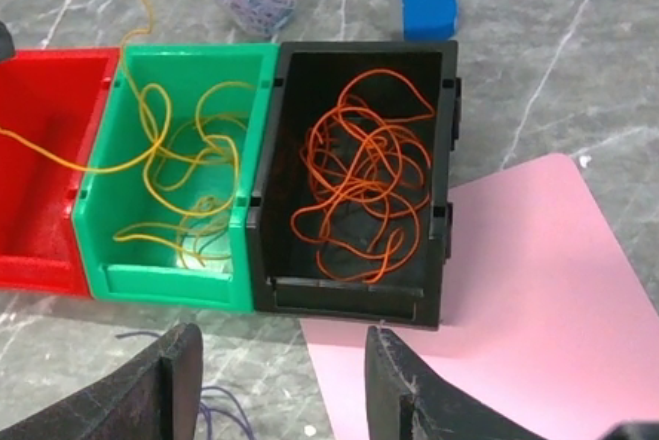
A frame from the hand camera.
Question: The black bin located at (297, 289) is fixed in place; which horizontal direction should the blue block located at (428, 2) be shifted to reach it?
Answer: left

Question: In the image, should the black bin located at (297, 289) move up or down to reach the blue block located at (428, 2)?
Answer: up

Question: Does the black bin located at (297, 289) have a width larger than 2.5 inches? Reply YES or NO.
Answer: YES

